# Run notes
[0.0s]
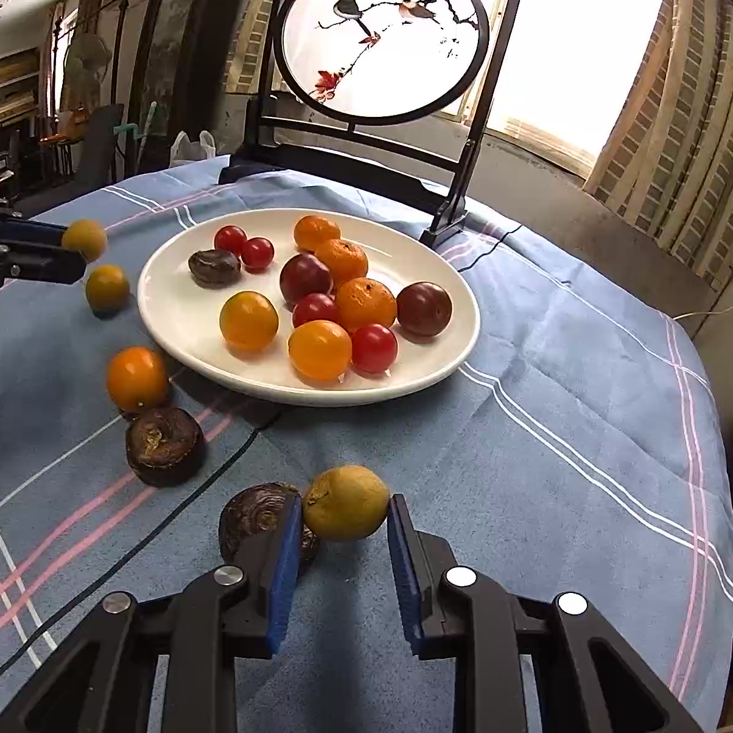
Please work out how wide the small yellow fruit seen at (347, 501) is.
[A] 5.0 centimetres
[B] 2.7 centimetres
B
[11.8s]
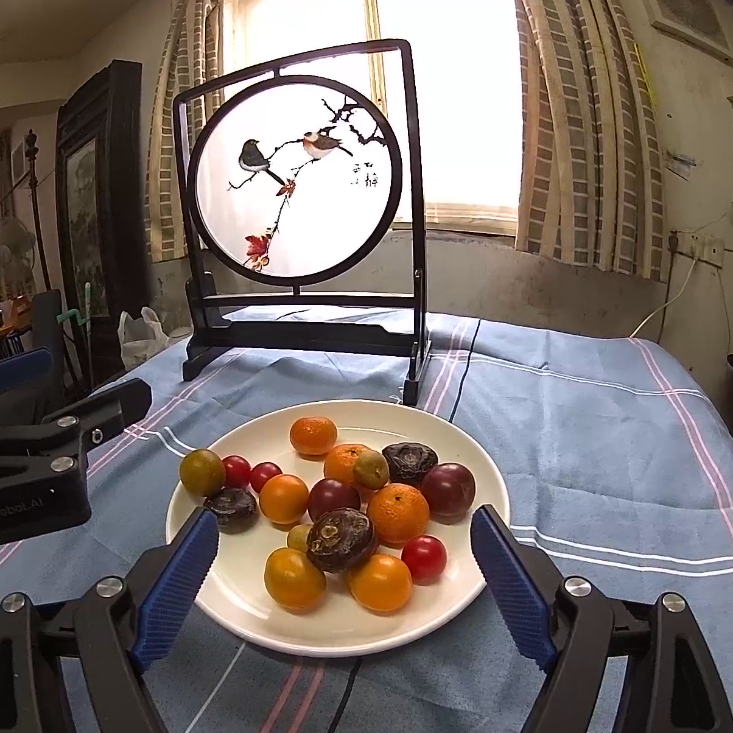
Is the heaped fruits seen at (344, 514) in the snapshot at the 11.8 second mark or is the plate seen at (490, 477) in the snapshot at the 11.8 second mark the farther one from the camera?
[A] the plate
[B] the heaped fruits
A
